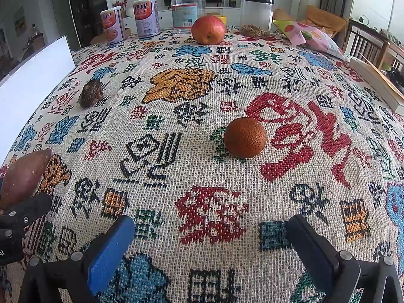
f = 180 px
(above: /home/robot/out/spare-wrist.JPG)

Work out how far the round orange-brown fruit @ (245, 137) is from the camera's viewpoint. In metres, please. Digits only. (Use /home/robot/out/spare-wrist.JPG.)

0.126

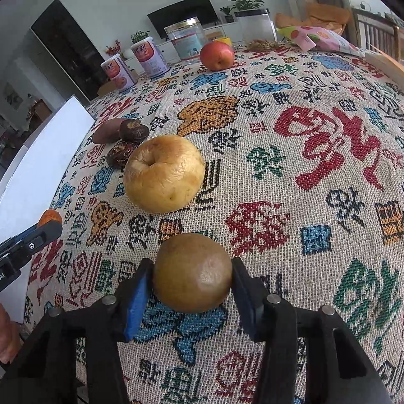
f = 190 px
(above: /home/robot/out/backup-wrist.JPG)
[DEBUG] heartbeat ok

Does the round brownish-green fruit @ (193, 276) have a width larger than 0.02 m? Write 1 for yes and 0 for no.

1

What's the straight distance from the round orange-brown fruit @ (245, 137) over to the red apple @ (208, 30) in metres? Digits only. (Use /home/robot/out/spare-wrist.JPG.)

0.273

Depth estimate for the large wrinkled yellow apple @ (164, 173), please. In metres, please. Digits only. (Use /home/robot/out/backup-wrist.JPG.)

0.129

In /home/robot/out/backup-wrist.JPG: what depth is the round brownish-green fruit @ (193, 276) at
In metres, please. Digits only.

0.094

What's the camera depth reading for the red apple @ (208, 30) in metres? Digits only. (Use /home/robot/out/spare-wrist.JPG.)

0.270

